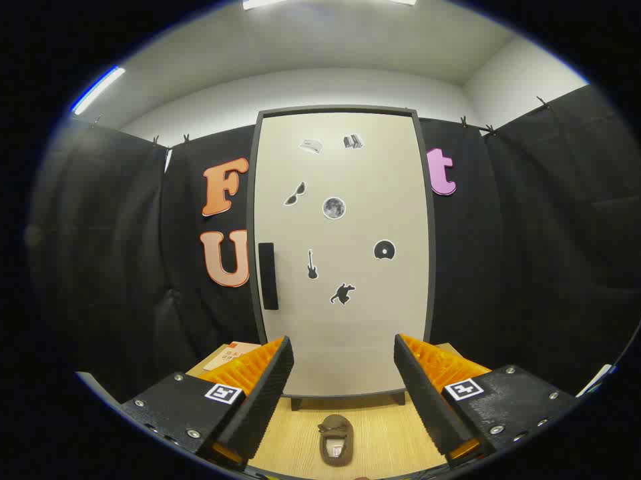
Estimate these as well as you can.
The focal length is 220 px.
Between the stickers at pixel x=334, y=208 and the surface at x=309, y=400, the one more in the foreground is the stickers at pixel x=334, y=208.
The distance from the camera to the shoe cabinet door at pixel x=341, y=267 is 405 mm.
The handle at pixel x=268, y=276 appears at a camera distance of 385 mm.
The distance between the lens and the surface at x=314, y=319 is 409 mm.
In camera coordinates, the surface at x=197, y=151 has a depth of 1102 mm.
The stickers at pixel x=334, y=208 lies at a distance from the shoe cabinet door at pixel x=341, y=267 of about 127 mm.
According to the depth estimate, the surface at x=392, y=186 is 398 mm from the camera.
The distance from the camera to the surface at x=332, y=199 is 408 mm.
